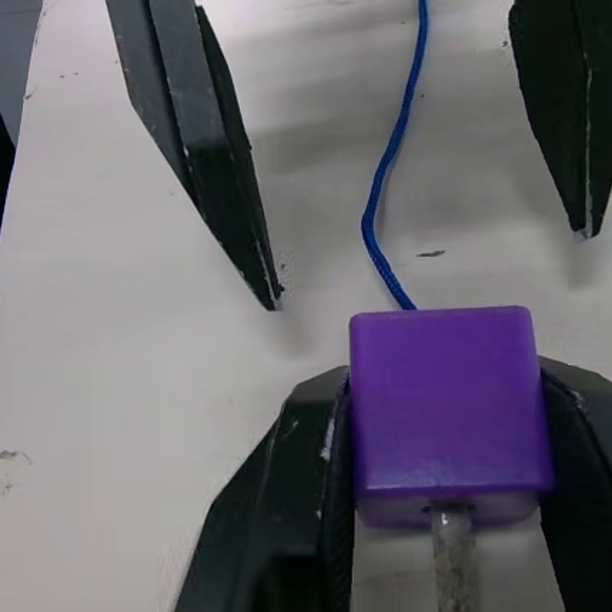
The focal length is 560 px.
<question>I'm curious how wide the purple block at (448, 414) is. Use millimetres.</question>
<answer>A grasp on the purple block at (448, 414) requires a jaw opening of about 28 millimetres.</answer>
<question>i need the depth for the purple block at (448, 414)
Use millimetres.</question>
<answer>Looking through the camera, the purple block at (448, 414) is about 81 millimetres away.</answer>
